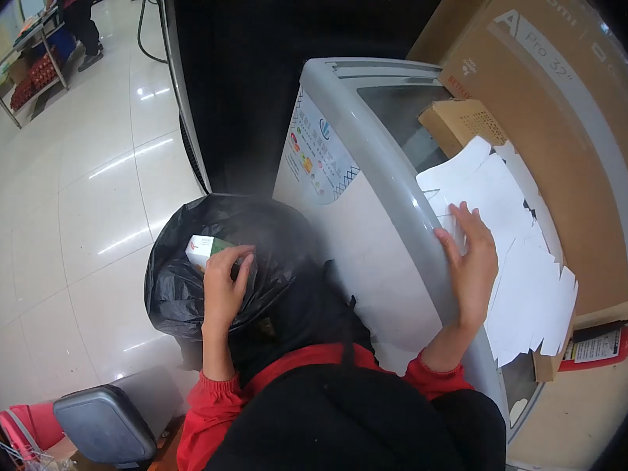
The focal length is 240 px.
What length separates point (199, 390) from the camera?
290mm

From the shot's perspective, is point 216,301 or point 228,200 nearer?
point 216,301

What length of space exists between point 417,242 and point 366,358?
25.4cm

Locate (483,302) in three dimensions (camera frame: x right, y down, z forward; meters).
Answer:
(0.206, 0.080, 0.233)

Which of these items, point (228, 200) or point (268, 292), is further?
point (228, 200)

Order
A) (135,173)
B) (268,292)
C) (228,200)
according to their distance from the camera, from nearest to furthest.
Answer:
(268,292) → (228,200) → (135,173)

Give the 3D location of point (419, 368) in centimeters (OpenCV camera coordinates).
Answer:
(16.7, 20.6, 31.0)

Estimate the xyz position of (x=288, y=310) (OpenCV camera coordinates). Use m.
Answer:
(-0.052, 0.156, 0.488)

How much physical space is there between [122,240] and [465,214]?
1295mm

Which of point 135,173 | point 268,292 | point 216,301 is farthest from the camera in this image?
point 135,173

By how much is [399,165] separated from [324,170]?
0.598 feet

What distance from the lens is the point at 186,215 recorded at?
546mm

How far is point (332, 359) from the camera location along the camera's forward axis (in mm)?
384

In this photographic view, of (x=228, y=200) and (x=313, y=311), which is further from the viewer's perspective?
(x=228, y=200)

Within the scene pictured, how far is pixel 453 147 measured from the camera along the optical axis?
1.168 ft

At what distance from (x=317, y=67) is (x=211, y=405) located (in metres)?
0.580

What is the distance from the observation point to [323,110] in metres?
0.379

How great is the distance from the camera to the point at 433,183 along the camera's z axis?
1.071 feet

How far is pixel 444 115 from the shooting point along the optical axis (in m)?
0.346

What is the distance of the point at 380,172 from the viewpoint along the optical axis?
33.6 centimetres

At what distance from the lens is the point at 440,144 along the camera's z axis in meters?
0.375

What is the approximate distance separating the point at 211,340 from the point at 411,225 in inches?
13.20

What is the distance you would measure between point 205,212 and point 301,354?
0.414 m
